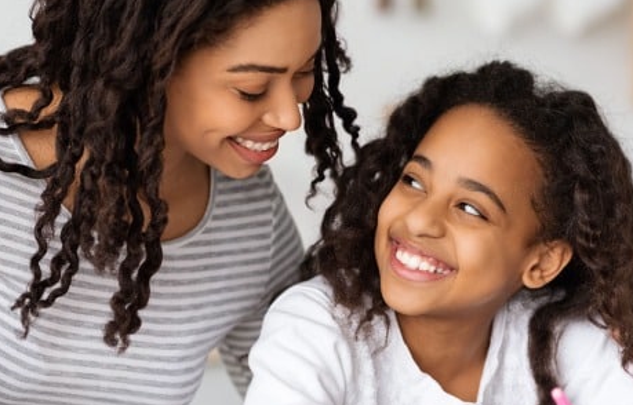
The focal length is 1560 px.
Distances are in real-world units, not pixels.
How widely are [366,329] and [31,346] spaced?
350 millimetres

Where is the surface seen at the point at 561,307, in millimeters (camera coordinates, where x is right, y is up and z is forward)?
(270, -116, 1733)

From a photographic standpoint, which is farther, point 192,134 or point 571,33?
point 571,33

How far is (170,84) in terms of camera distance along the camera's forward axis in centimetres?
146

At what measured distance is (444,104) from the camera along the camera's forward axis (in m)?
1.74

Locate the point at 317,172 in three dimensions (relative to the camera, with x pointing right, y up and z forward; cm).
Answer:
(0, 3, 171)

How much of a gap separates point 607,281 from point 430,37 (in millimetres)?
1610

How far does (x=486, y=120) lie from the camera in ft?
5.47

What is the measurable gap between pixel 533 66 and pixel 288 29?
1.95 metres

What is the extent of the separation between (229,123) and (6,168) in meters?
0.22

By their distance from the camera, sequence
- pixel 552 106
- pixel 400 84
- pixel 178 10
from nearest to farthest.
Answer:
pixel 178 10 < pixel 552 106 < pixel 400 84

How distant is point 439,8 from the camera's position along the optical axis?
10.7ft

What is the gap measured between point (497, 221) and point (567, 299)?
0.56ft

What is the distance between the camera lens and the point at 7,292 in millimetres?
1504

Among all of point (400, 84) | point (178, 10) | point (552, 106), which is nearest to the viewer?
point (178, 10)

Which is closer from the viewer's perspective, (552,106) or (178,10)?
(178,10)

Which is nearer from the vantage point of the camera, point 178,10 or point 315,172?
point 178,10

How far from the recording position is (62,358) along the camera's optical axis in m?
1.55

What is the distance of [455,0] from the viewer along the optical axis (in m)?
3.26

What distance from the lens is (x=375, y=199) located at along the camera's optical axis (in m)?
1.73

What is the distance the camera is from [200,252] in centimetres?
166

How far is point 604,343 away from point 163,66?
603 mm

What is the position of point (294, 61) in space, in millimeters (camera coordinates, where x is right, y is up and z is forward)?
(-20, 131, 1445)
